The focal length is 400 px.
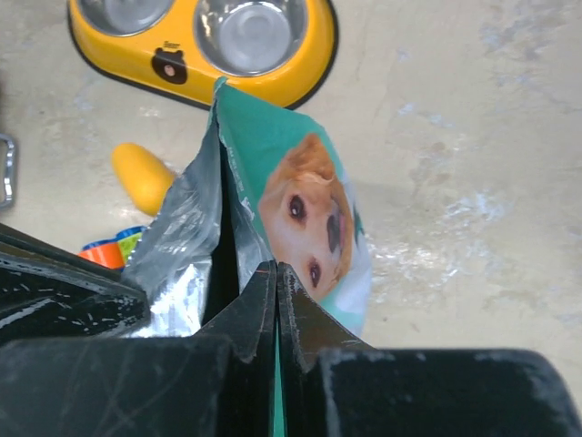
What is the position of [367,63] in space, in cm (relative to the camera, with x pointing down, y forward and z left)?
(-19.7, 50.6, -9.7)

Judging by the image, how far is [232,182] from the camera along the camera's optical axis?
0.153 metres

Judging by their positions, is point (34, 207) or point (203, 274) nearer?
point (203, 274)

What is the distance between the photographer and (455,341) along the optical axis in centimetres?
47.0

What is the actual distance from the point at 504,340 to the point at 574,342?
0.255ft

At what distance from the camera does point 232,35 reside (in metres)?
0.513

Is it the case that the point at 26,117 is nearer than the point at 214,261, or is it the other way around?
the point at 214,261

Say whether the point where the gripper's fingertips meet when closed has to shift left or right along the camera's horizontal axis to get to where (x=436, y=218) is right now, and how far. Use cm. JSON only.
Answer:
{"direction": "right", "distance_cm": 18.2}

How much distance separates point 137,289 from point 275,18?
45.5 centimetres

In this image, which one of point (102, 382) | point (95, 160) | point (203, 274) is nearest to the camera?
point (102, 382)

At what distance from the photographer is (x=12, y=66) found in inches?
21.60

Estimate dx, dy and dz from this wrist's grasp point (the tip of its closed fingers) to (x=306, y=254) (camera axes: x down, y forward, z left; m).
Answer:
(-0.011, 0.046, -0.013)

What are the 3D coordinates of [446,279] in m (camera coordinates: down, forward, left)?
(0.074, 0.476, -0.187)

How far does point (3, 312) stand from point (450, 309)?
456 mm

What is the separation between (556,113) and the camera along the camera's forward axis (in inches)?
18.96

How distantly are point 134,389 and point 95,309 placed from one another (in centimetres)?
13.0

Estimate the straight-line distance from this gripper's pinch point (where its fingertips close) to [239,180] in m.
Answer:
0.045

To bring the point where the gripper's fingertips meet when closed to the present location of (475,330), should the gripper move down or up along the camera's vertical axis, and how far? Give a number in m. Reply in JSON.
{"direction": "down", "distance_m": 0.105}

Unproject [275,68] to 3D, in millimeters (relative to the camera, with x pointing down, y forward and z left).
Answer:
(-179, 473, 20)

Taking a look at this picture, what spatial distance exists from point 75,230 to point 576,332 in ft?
2.086

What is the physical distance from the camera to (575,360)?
45.7 centimetres

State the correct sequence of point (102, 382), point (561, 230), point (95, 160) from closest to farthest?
1. point (102, 382)
2. point (561, 230)
3. point (95, 160)

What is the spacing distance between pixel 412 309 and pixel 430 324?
2.7 centimetres

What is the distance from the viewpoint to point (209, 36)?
49.8 cm

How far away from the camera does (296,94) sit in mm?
500

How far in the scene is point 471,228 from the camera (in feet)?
1.571
